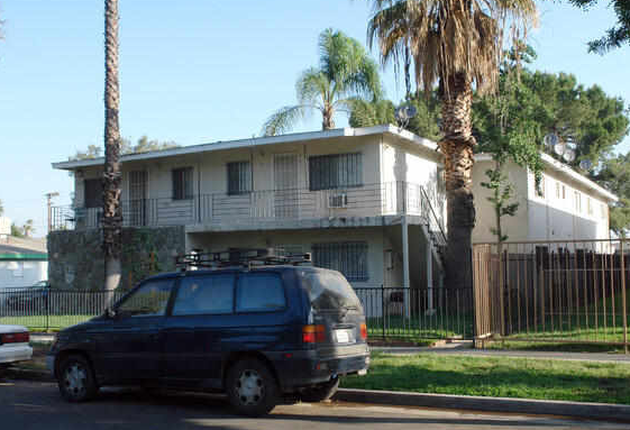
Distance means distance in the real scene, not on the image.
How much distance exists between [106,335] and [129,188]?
1797 cm

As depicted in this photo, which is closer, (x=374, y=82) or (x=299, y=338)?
(x=299, y=338)

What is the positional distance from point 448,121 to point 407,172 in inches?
128

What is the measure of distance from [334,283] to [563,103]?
38086 mm

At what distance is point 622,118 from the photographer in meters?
45.7

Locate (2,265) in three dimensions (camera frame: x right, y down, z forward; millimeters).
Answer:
(-17256, 2794, 37864)

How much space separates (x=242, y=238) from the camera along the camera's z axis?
24.1 m

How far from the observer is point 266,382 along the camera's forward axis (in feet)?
27.3

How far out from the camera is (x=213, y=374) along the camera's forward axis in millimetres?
8610

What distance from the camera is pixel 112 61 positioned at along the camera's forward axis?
1824 cm

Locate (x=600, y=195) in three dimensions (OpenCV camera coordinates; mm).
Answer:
(16109, -1083, 39443)

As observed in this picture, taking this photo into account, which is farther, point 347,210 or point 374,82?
point 374,82

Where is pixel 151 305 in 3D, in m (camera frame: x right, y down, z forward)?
(-2.22, 1.23, 9.34)

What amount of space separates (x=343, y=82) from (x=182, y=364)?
852 inches

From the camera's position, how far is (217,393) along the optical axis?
962 centimetres

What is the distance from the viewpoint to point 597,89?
45.6 meters

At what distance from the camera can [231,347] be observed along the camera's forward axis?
27.8ft

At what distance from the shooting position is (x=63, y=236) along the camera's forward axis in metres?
26.4

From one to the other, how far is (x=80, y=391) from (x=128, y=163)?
58.5ft

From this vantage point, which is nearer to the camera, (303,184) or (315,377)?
(315,377)

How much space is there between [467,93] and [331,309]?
13457mm

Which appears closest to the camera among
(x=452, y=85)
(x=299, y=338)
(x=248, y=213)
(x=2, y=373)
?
(x=299, y=338)

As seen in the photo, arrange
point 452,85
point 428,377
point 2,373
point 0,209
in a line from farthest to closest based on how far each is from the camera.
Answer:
point 0,209 > point 452,85 > point 2,373 > point 428,377
